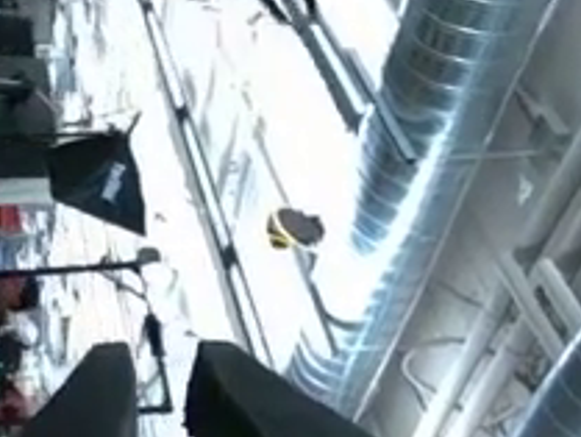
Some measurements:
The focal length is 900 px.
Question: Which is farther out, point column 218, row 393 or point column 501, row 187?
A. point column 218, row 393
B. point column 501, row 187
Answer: B.

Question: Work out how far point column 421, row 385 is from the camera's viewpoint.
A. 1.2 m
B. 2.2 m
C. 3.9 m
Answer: C.

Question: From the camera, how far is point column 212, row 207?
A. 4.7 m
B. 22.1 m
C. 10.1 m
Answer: A.

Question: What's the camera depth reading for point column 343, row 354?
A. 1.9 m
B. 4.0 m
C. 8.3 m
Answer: B.

